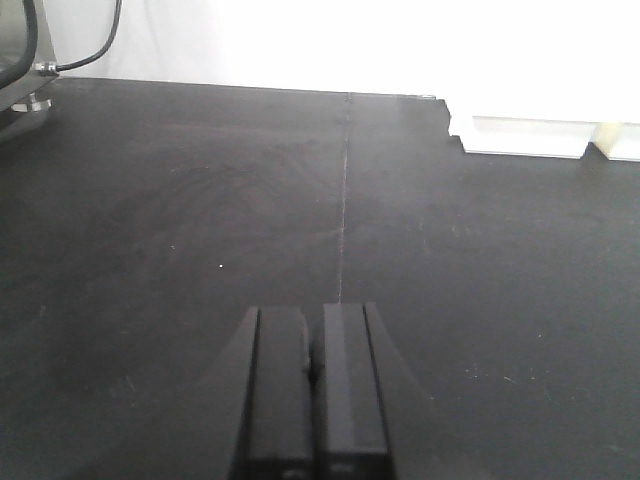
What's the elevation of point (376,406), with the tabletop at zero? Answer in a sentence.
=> Its height is 0.173 m.
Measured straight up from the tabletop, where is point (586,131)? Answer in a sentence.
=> It's 0.038 m up.
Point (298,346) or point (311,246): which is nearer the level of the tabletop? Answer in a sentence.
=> It's point (311,246).
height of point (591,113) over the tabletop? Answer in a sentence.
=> Its height is 0.060 m.
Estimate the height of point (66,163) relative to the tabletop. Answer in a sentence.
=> It's 0.000 m up.
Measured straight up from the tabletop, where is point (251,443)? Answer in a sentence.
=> Its height is 0.171 m.
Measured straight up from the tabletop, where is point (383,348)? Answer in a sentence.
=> Its height is 0.169 m.
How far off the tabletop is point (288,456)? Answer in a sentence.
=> Its height is 0.172 m.
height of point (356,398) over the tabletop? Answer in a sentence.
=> Its height is 0.172 m.
